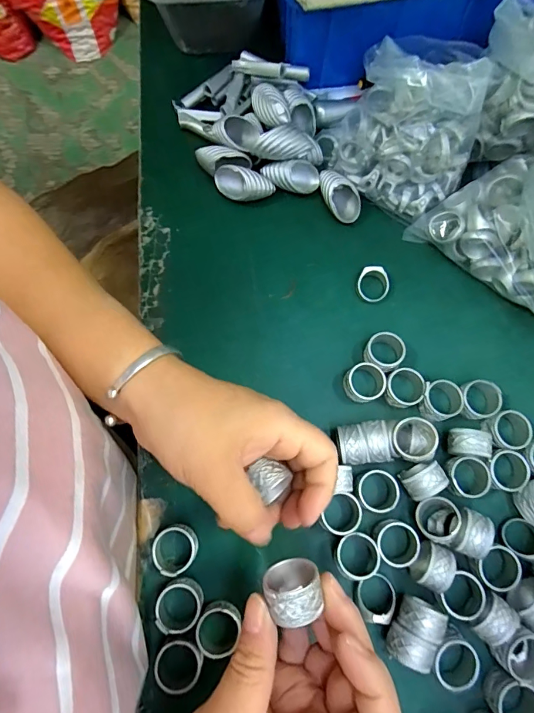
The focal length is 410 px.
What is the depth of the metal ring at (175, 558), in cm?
26.7
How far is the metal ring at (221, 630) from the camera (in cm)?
25.4
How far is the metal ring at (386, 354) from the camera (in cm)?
30.6
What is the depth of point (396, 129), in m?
0.272
